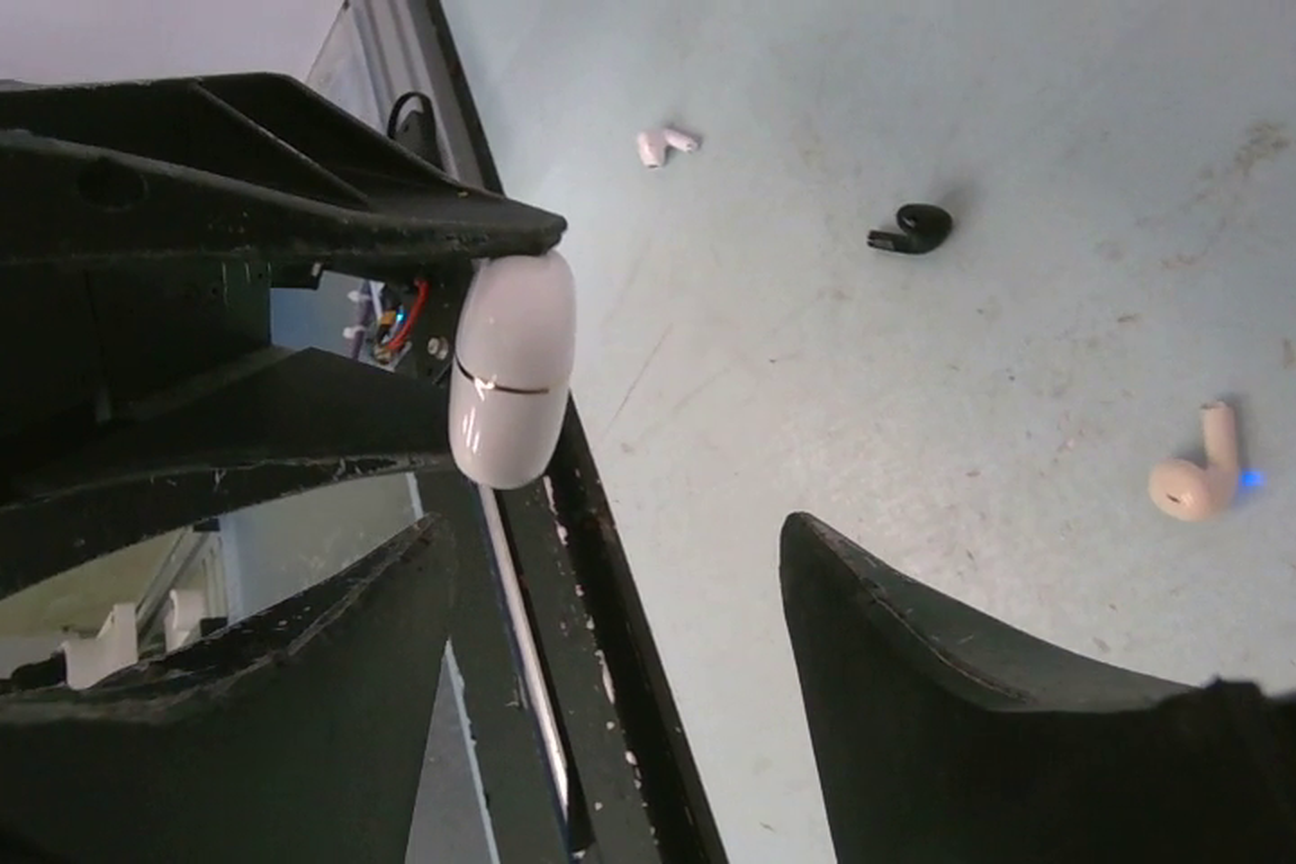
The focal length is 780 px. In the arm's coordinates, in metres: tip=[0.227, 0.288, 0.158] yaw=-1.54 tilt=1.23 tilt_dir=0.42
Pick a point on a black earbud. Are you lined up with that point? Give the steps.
Black earbud: pixel (922, 216)
Going straight down, the gripper lands at: (957, 540)
Gap right in the image ~ 0.003 m
Gap up in the image ~ 0.105 m
Image right, in the arm's axes = (cos(yaw), sin(yaw)) = (cos(-1.54), sin(-1.54)) = (0.031, -1.000)
Image up, in the arm's axes = (-sin(yaw), cos(yaw)) = (1.000, 0.031)
Move = gap right * image right + gap up * image up = 0.003 * (0.031, -1.000) + 0.105 * (1.000, 0.031) = (0.105, 0.000) m
New position = tip + move = (0.227, 0.288) + (0.105, 0.000) = (0.332, 0.288) m
Length of the move = sqrt(0.105**2 + 0.000**2) = 0.105 m
Lined up (within 0.02 m)? 0.105 >= 0.02, so no
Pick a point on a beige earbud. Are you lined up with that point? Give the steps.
Beige earbud: pixel (1192, 490)
Going straight down, the gripper lands at: (957, 540)
Gap right in the image ~ 0.066 m
Gap up in the image ~ 0.010 m
Image right, in the arm's axes = (cos(yaw), sin(yaw)) = (cos(-1.54), sin(-1.54)) = (0.031, -1.000)
Image up, in the arm's axes = (-sin(yaw), cos(yaw)) = (1.000, 0.031)
Move = gap right * image right + gap up * image up = 0.066 * (0.031, -1.000) + 0.010 * (1.000, 0.031) = (0.012, -0.066) m
New position = tip + move = (0.227, 0.288) + (0.012, -0.066) = (0.239, 0.222) m
Length of the move = sqrt(0.012**2 + (-0.066)**2) = 0.067 m
Lined up (within 0.02 m)? 0.067 >= 0.02, so no
